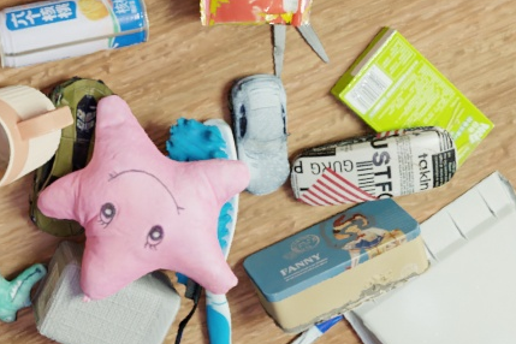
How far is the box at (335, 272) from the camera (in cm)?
109.9
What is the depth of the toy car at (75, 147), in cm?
103.1
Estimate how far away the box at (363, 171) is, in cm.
108.0
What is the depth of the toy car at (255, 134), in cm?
106.7
